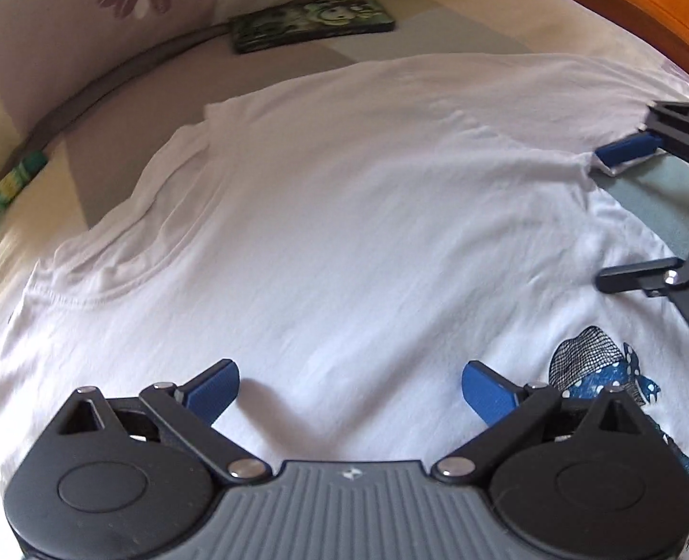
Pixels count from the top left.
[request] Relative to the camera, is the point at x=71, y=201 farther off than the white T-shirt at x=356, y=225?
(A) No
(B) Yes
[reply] B
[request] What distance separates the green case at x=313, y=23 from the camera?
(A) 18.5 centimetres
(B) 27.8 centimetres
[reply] B
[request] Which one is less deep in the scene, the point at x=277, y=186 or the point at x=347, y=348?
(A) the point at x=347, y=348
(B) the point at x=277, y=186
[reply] A
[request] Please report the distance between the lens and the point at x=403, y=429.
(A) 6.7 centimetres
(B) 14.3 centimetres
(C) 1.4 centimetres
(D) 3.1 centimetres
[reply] B
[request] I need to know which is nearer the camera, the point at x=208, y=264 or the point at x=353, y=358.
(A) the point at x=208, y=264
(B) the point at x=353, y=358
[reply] B
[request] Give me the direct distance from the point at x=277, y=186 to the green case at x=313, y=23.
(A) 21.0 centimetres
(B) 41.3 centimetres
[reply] A
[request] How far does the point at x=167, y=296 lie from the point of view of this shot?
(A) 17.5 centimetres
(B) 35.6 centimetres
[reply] A
